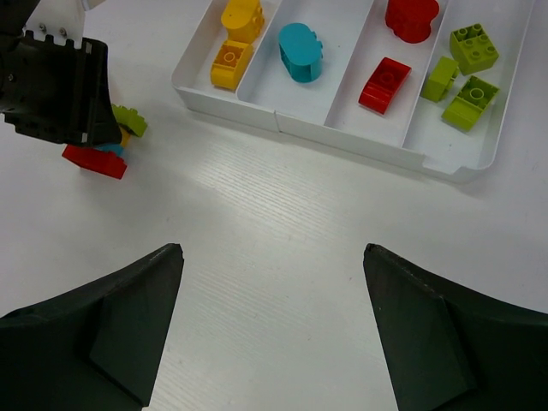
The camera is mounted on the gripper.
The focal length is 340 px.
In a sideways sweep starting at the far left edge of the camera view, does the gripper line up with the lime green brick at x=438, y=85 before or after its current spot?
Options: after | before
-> after
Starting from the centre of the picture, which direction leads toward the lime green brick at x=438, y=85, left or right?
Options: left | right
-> right
